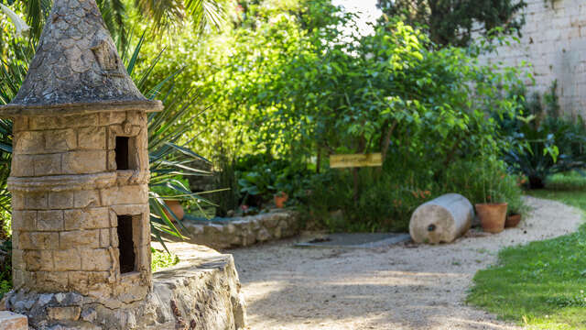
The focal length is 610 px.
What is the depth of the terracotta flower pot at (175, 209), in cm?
837.5
